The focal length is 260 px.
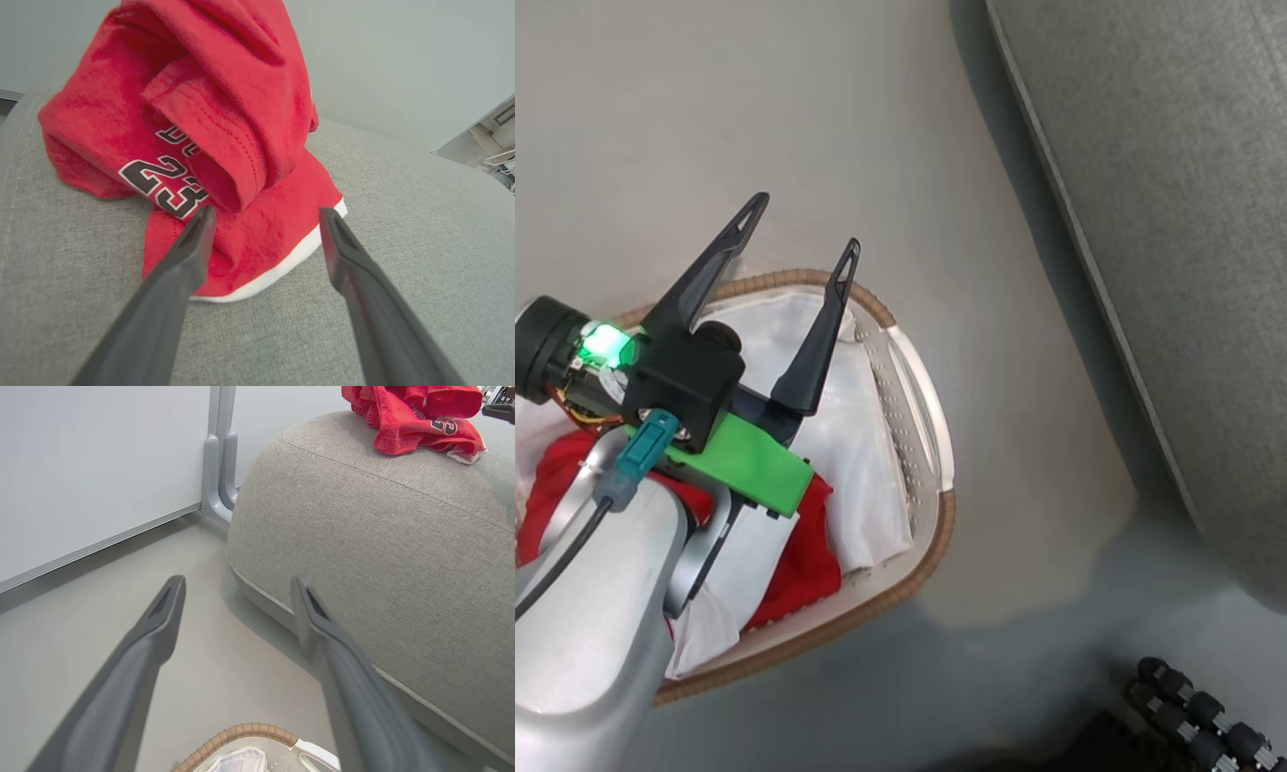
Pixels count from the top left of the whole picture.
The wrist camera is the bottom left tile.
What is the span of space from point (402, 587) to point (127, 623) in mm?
425

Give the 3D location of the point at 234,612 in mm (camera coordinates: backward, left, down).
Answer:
(-520, 46, 66)

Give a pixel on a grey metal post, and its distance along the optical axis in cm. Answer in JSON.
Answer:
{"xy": [219, 465], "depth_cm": 63.5}

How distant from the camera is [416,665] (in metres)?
0.32

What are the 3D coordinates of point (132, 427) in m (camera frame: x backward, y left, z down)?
(-0.411, 0.212, -0.259)

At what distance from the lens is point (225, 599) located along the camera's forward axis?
539 mm

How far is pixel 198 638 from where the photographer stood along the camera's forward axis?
1.513 ft

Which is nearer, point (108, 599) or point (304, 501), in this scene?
point (304, 501)

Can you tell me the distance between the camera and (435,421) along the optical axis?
0.28m

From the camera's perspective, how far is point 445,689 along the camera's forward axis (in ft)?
1.04

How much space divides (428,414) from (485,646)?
9.99 inches

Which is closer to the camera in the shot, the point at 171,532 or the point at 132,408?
the point at 132,408

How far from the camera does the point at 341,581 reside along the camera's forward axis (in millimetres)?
326

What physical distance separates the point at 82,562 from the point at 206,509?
0.32 metres

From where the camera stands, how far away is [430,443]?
297mm

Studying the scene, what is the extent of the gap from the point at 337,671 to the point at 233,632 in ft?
1.40

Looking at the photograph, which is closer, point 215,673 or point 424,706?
point 424,706

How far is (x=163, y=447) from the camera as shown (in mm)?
482
